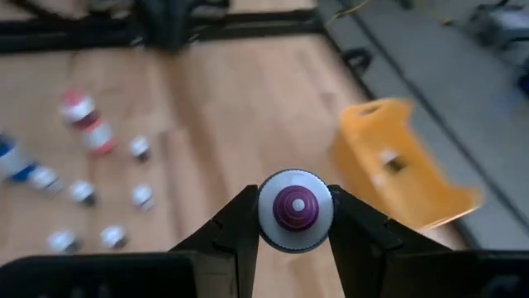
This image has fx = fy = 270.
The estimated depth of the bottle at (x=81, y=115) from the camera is 324 mm.
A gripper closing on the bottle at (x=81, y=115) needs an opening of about 32 mm.
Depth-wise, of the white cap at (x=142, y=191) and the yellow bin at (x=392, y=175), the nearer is the white cap.
